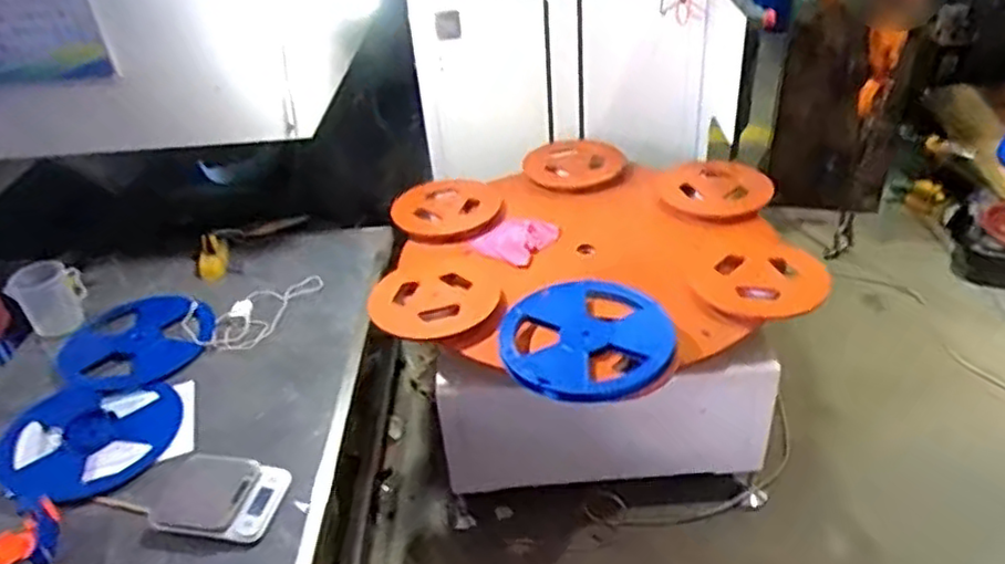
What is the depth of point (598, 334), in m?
1.444
